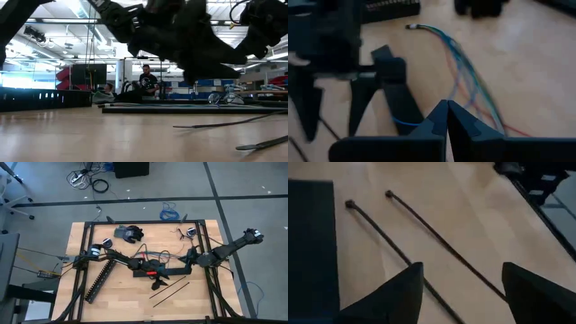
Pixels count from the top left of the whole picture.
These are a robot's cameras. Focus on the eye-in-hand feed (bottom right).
Prompt: How far does the arm still need to advance before the fingertips are even with the wide flat black bar at (298,246)? Use a full sentence.
Response: Ignoring sideways offset, the wide flat black bar at (298,246) is ahead of the fingertips along the gripper's pointing direction by 2.2 in.

Prompt: Estimate the left/right move needed to align the gripper with the wide flat black bar at (298,246). Use a full sentence.
Response: The lateral shift required before the jaws line up with the wide flat black bar at (298,246) is 5.1 in left.

